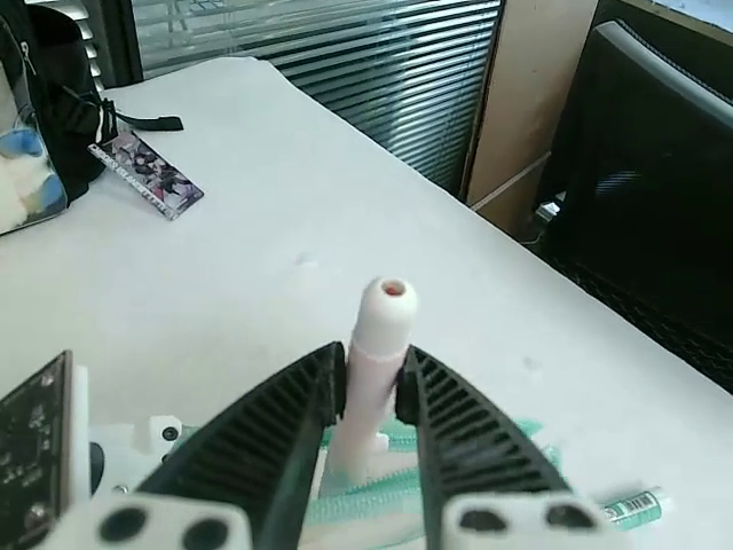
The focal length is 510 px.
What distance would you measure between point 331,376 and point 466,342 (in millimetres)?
339

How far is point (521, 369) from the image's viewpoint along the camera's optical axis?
17.26 inches

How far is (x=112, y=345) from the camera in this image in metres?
0.396

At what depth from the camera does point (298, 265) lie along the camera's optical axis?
0.482 meters

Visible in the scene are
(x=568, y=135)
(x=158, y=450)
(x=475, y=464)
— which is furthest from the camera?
(x=568, y=135)

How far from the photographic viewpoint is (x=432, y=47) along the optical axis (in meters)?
1.040

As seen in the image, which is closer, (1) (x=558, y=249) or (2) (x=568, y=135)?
(1) (x=558, y=249)

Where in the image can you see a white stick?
[384, 303]

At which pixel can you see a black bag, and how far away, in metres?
(46, 93), 0.421 metres

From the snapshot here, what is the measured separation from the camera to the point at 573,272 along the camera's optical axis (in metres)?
0.695

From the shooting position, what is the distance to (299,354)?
416 millimetres

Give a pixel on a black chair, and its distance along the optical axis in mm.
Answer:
(664, 172), 506 mm

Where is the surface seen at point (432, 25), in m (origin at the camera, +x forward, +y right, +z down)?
(1.003, 0.107, -0.484)

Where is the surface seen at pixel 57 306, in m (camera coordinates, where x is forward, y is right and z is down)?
(0.412, -0.254, 0.025)

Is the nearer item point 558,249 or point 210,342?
point 210,342

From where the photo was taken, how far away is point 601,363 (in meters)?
0.456

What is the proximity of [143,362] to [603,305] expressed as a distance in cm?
41.4

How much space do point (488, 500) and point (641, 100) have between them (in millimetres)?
490

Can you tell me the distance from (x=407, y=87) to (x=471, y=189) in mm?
322

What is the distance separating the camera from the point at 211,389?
0.385 m
